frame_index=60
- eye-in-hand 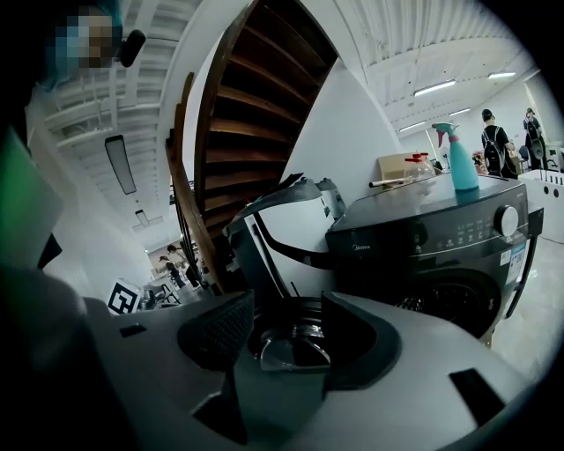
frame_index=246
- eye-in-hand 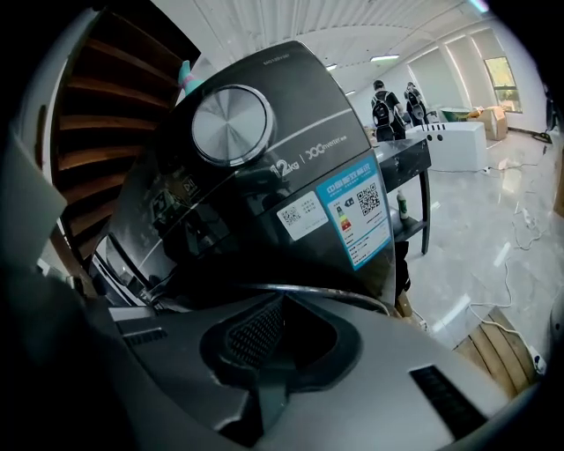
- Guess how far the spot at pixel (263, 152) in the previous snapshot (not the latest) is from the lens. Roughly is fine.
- Close to 5 ft.
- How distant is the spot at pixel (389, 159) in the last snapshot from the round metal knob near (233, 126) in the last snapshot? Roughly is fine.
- 2 ft or so.
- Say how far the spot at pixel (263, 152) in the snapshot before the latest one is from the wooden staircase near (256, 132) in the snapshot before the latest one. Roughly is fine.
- It's about 1 ft.
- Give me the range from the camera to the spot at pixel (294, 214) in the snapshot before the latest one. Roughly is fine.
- It's about 2 ft away.
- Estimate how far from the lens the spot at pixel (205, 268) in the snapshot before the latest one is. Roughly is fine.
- About 5 ft.
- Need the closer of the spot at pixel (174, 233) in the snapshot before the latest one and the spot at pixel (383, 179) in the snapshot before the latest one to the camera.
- That would be the spot at pixel (383, 179) in the snapshot before the latest one.
